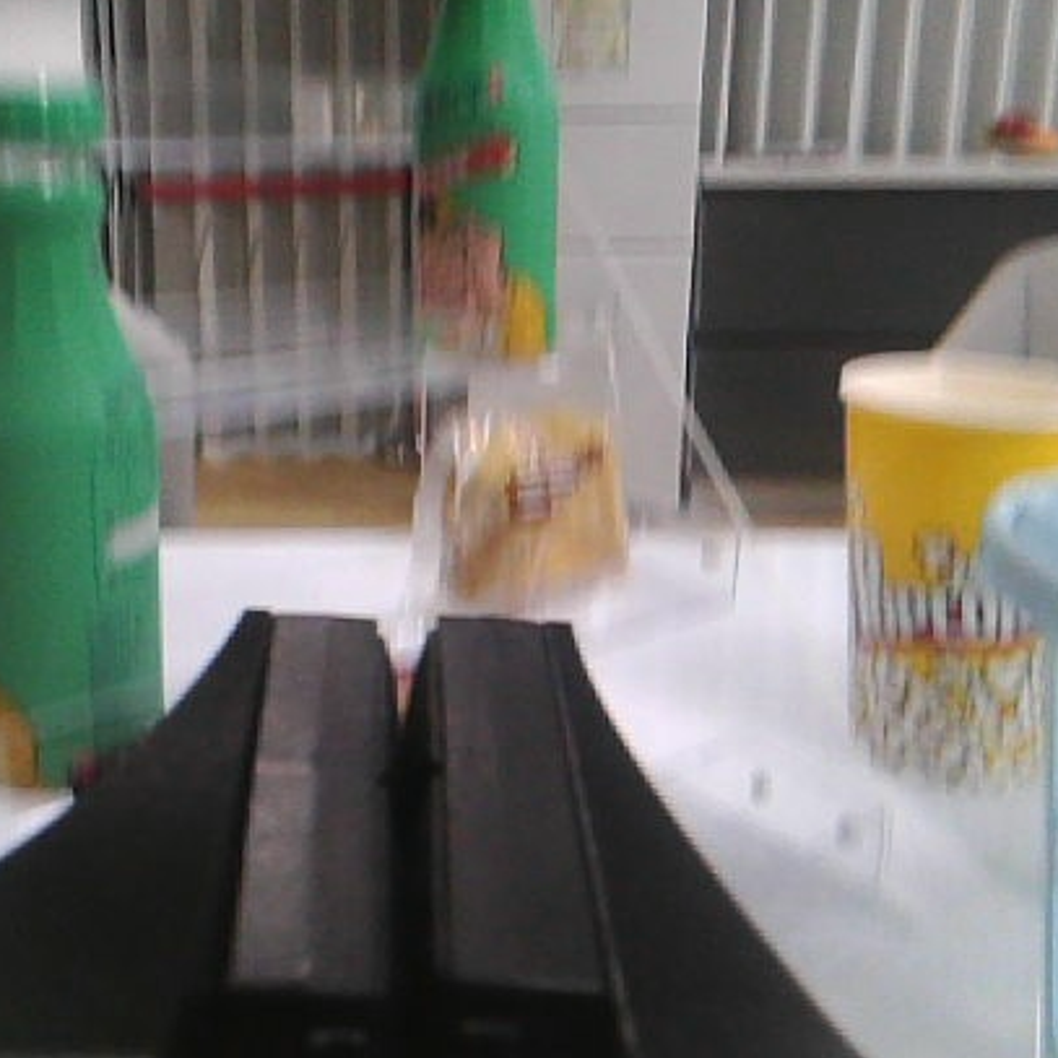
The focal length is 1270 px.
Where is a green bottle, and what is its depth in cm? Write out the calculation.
Pixel: (45, 409)
Edge pixels: (38, 90), (55, 784)
Apparent span = sqrt((55 - 38)^2 + (784 - 90)^2) = 694 px
Physical span: about 20.3 cm
Distance from the camera = focal length * physical span / apparent span = 1270 * 20.3 / 694 = 37.1 cm
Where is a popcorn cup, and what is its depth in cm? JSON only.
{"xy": [939, 425], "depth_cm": 55.4}
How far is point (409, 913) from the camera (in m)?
0.078
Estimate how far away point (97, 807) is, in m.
0.083
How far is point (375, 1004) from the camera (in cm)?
7.1
